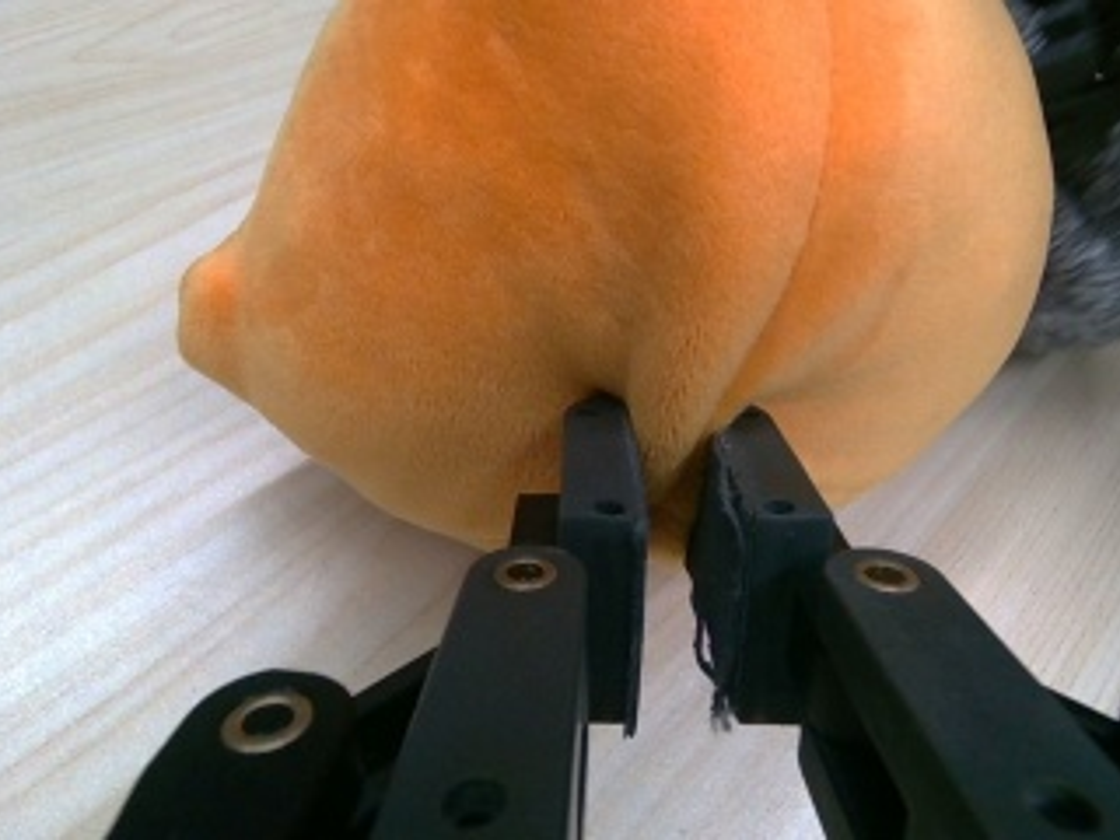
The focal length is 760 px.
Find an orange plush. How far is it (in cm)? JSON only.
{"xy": [684, 204], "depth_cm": 9.4}
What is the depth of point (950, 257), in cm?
9.1
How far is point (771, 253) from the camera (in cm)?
9.6
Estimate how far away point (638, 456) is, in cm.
9.6
